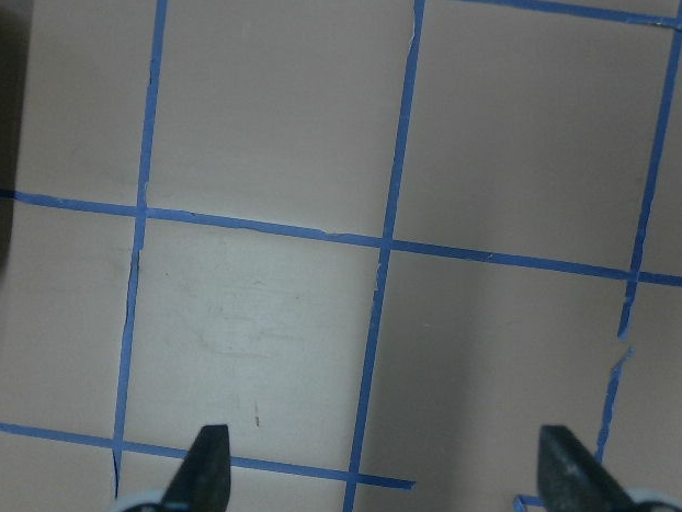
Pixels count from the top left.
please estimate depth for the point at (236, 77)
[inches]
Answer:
18.7 in
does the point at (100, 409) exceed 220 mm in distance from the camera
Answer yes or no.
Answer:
Yes
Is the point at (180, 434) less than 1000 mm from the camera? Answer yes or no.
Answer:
Yes
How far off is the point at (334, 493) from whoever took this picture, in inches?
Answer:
20.2 in
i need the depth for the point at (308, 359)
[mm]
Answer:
501 mm
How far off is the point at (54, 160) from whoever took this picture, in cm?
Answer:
48.7 cm
